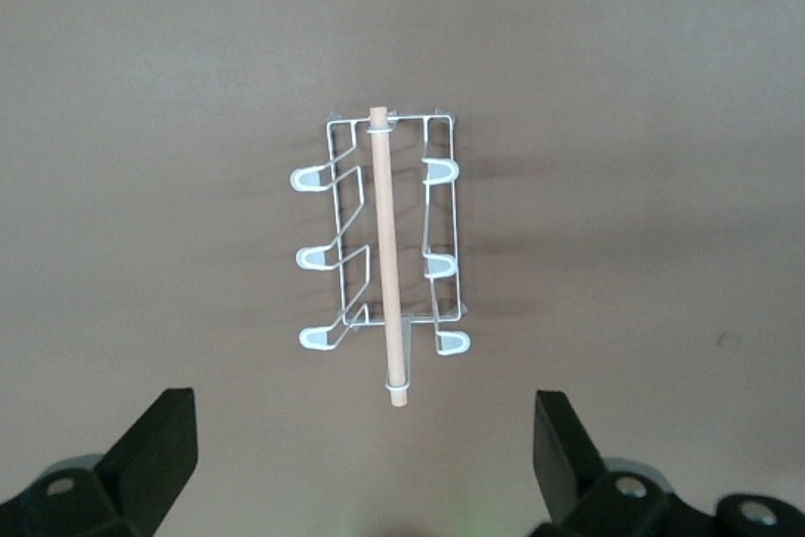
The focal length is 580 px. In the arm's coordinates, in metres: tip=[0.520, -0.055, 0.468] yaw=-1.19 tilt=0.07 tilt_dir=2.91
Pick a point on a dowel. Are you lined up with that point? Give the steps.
Dowel: pixel (378, 114)
Spot straight below the gripper: (409, 203)
Gap right in the picture ≈ -0.018 m
Gap up in the picture ≈ 0.093 m
Picture right, in the arm's axes = (cos(yaw), sin(yaw)) = (cos(-1.19), sin(-1.19)) = (0.372, -0.928)
Picture up, in the arm's axes = (-sin(yaw), cos(yaw)) = (0.928, 0.372)
Move = gap right · picture right + gap up · picture up = -0.018 · (0.372, -0.928) + 0.093 · (0.928, 0.372) = (0.080, 0.051) m
New position = tip + move = (0.520, -0.055) + (0.080, 0.051) = (0.600, -0.004) m
Length of the move = √(0.080² + 0.051²) = 0.095 m
Lined up (within 0.02 m)? 0.095 ≥ 0.02, so no
